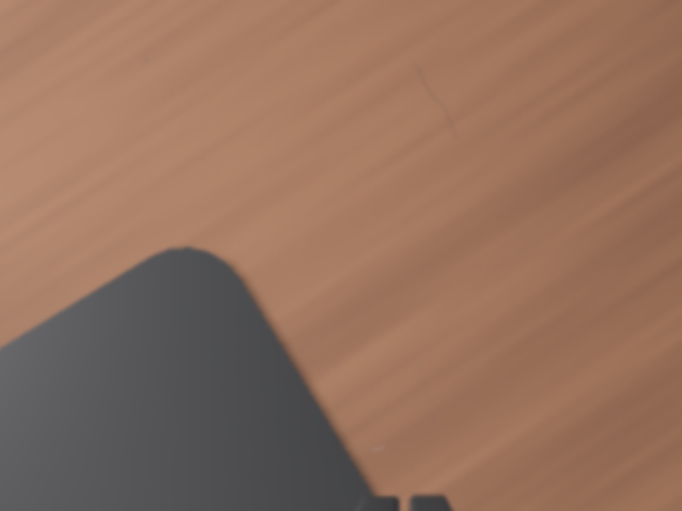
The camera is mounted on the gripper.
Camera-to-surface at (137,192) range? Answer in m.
0.186 meters

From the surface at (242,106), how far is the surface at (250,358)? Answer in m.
0.040 meters

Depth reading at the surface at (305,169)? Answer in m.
0.185 meters

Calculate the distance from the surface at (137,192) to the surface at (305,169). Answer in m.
0.027 meters

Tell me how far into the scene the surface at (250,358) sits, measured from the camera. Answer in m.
0.180 meters

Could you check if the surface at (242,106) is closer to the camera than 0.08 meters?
no

